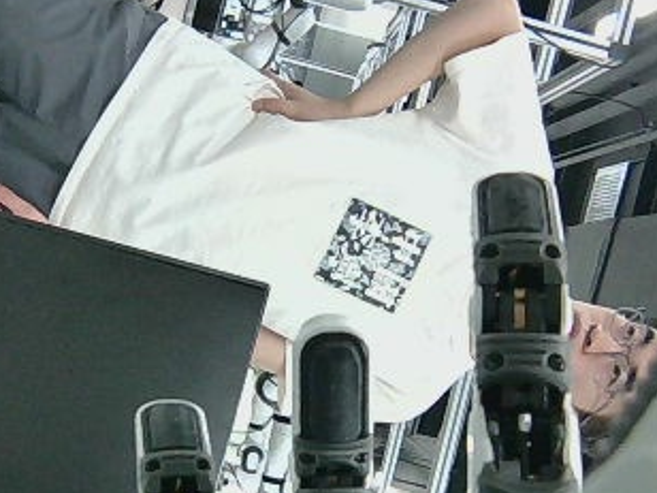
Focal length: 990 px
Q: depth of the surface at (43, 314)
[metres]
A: It's about 0.549 m away.
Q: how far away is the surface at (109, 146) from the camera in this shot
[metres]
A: Looks like 1.521 m.
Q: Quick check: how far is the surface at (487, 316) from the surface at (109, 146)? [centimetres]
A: Roughly 138.6 cm in a straight line.
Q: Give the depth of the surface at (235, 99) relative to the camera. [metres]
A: 1.554 m.
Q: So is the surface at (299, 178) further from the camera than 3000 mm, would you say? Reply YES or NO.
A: NO
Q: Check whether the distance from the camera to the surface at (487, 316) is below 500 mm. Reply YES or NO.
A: YES
